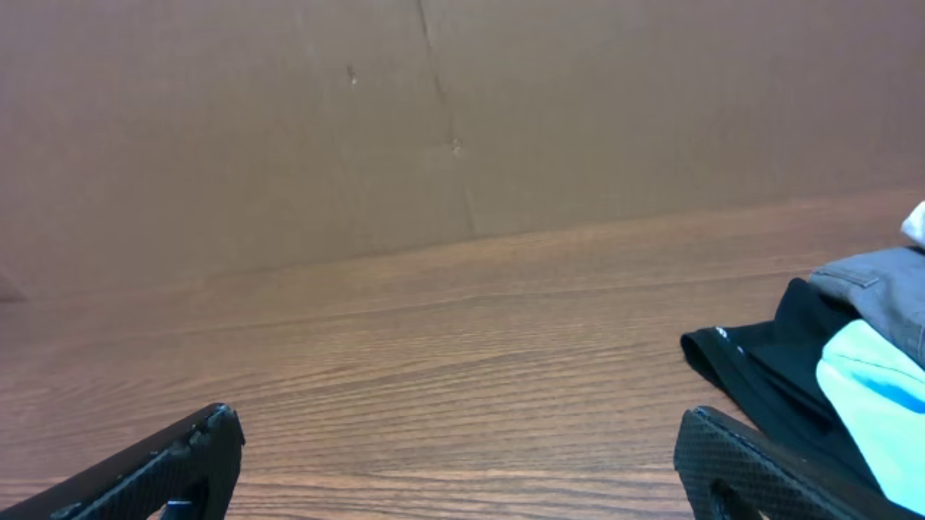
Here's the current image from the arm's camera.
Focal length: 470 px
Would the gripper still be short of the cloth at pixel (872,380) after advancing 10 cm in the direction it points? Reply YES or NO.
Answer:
YES
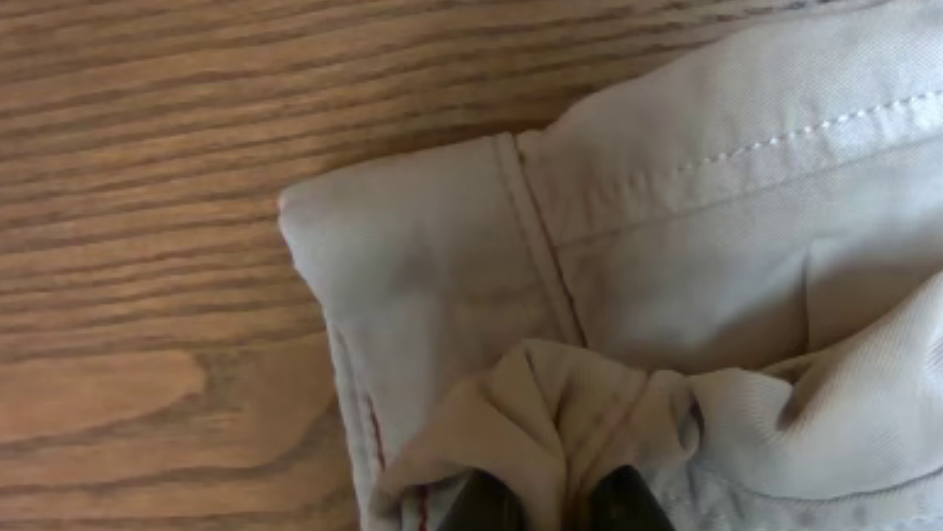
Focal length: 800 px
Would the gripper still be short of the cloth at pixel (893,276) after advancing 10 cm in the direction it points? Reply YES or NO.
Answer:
NO
